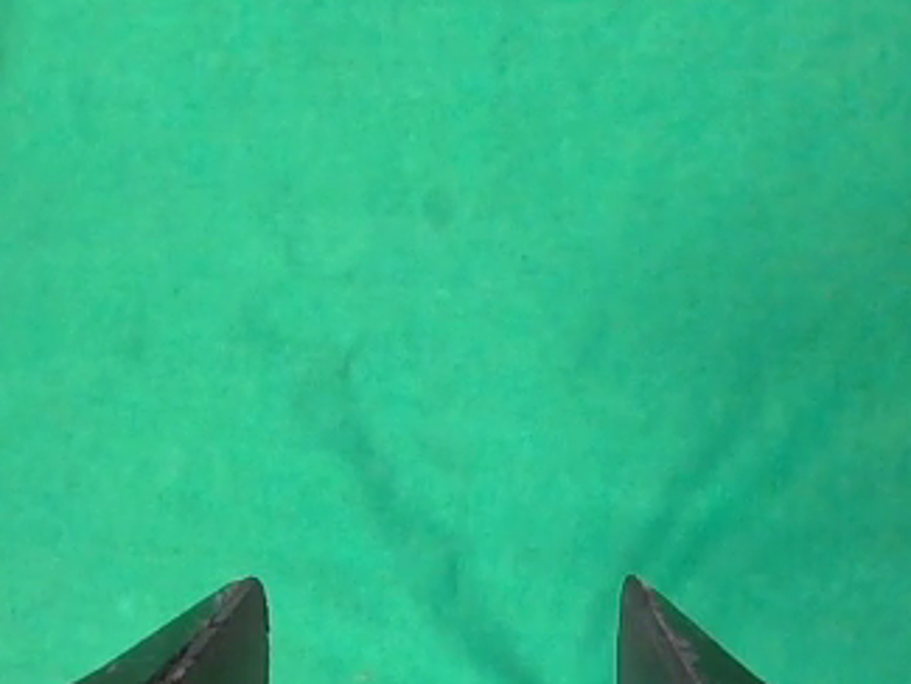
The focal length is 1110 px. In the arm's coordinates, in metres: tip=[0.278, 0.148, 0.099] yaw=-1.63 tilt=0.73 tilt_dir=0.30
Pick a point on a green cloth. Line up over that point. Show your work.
Green cloth: pixel (433, 220)
Going straight down, the gripper lands at: (582, 479)
Error right in the picture: about -0.032 m
Error up in the picture: about 0.054 m
Picture right, in the arm's axes = (cos(yaw), sin(yaw)) = (cos(-1.63), sin(-1.63)) = (-0.059, -0.998)
Picture up, in the arm's axes = (-sin(yaw), cos(yaw)) = (0.998, -0.059)
Move = error right * picture right + error up * picture up = -0.032 * (-0.059, -0.998) + 0.054 * (0.998, -0.059) = (0.056, 0.029) m
Goal = tip + move = (0.278, 0.148) + (0.056, 0.029) = (0.334, 0.177) m
Distance to move = sqrt(0.056^2 + 0.029^2) = 0.063 m
Already lined up (within 0.02 m)? 0.063 >= 0.02, so no
